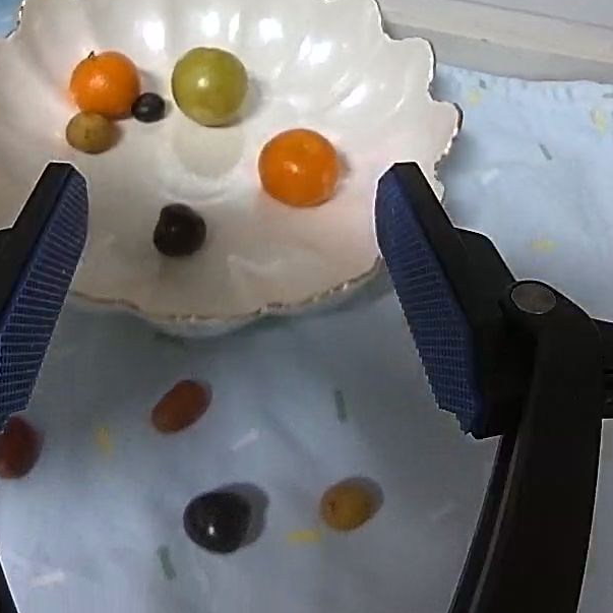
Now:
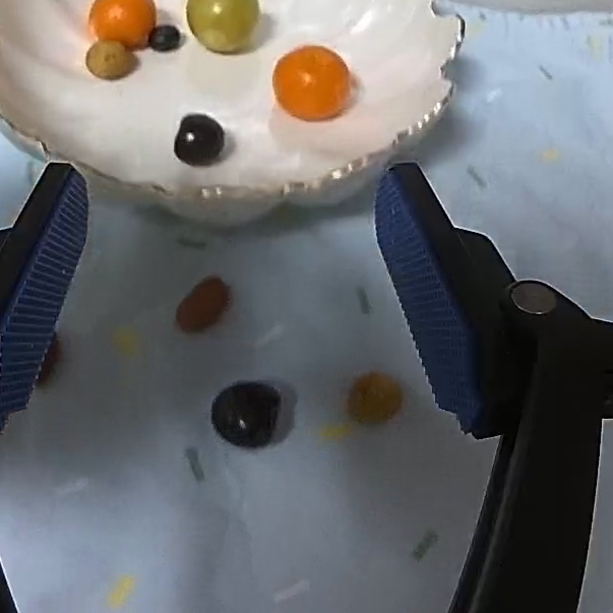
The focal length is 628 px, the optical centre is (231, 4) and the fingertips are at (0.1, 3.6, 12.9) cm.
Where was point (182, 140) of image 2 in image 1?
[162, 232]
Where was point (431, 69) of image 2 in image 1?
[426, 155]
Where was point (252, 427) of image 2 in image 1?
[221, 535]
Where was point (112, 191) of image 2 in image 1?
[86, 299]
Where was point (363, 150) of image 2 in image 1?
[349, 248]
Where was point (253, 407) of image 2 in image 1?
[222, 516]
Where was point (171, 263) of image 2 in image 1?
[147, 360]
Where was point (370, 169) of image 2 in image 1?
[352, 286]
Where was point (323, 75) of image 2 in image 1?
[311, 165]
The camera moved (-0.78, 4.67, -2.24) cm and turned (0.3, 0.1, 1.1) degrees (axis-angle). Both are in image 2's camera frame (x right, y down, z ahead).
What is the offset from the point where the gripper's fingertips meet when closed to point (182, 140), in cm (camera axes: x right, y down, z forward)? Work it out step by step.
Same point in image 1: (162, 232)
Lens distortion: too large to triangulate
Depth by eye ≈ 32.7 cm
Right of the camera = (x - centre x) · depth / focal length = (182 - 231) · 32.7 / 628 = -2.6 cm
Down from the camera = (y - centre y) · depth / focal length = (140 - 4) · 32.7 / 628 = 7.1 cm
From the fingertips = (right, down, depth) - fingertips = (-2.6, 7.1, 32.7) - (0.1, 3.6, 12.9) = (-2.7, 3.5, 19.8) cm
Would closing now pinch that exact spot? no
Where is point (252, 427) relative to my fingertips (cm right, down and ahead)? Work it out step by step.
Same point in image 1: (221, 535)
Lens distortion: too large to triangulate
Depth by eye ≈ 20.1 cm
Right of the camera ≈ 0.8 cm
Down from the camera ≈ 16.2 cm
From the fingertips = (right, down, depth) - fingertips = (0.8, 16.2, 20.1) - (0.1, 3.6, 12.9) = (0.7, 12.6, 7.2) cm
Would closing now pinch that exact spot? no
